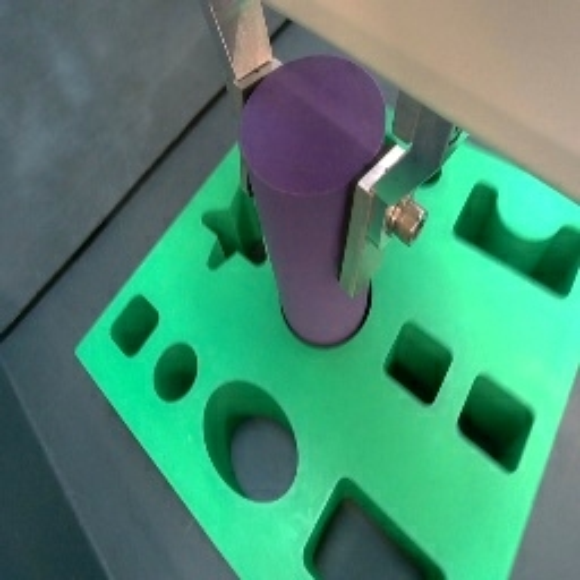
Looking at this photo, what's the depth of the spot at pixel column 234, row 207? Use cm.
around 24.7 cm

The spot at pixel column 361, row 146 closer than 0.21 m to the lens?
yes

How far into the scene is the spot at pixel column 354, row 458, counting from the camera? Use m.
around 0.166 m

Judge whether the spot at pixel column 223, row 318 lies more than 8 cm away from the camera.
yes

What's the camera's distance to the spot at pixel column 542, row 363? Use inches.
around 6.7 in

